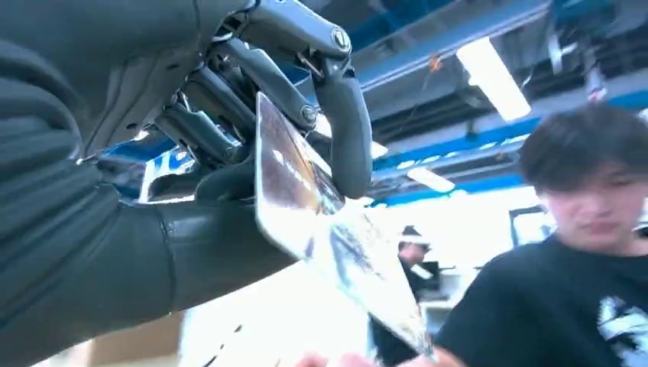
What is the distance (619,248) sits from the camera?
52.0cm

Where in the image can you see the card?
[321, 228]

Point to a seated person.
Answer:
[565, 305]
